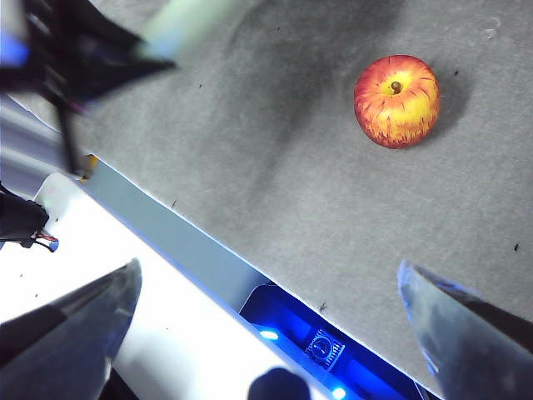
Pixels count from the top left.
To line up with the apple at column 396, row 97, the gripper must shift right.
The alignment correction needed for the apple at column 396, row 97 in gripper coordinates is 9.8 centimeters right and 3.9 centimeters up.
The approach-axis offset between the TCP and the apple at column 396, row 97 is 19.1 centimeters.
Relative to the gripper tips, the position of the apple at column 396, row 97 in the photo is higher.
